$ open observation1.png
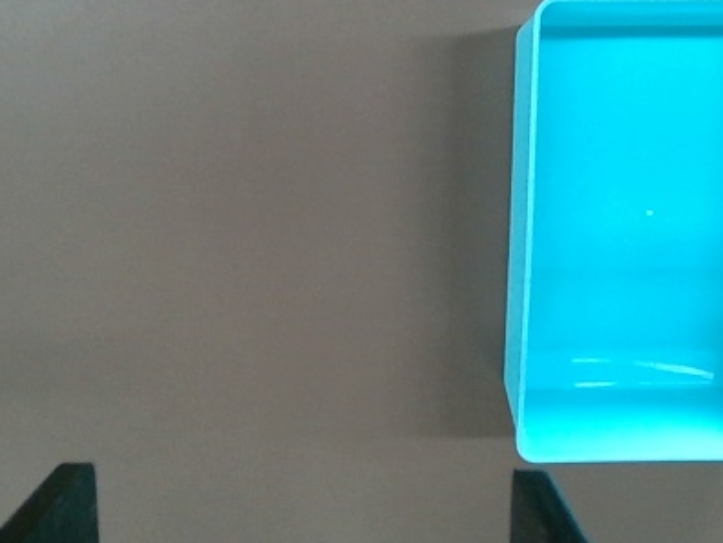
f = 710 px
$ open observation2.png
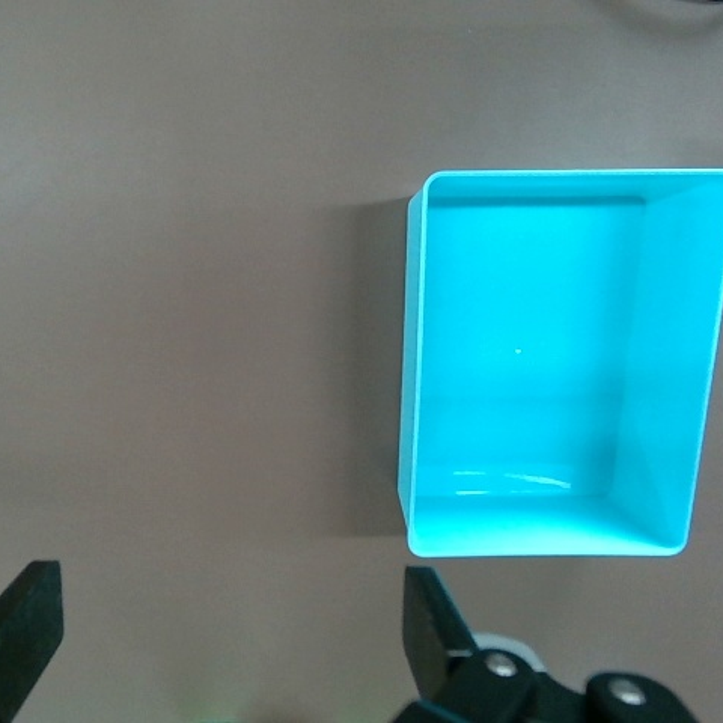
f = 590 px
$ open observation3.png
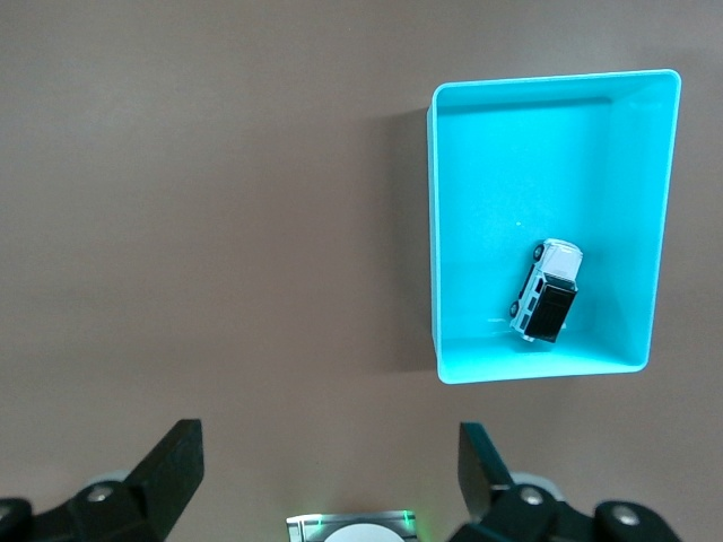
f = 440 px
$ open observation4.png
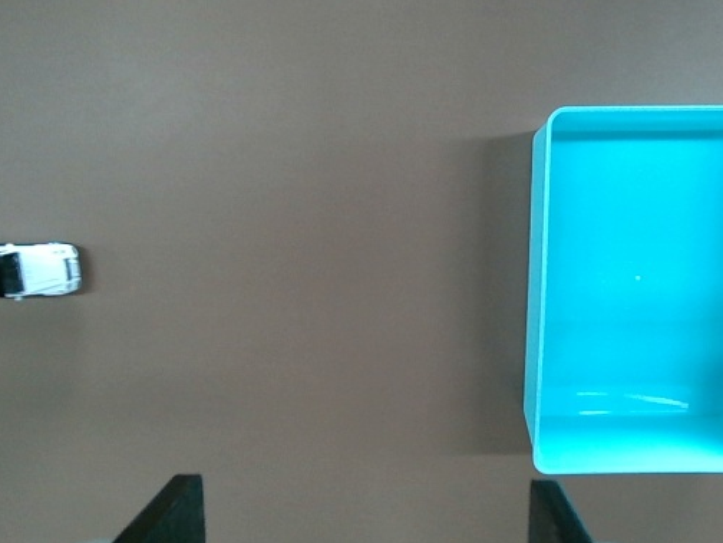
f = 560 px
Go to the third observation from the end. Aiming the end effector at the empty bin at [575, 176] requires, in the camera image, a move up.
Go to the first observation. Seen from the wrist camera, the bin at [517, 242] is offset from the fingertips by 0.134 metres right.
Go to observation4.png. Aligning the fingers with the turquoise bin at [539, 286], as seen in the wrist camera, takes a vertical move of 0.021 metres up.
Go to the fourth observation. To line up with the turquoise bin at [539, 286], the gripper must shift right.
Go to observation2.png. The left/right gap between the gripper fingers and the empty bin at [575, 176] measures 0.251 metres right.
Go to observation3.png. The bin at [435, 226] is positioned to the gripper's right.
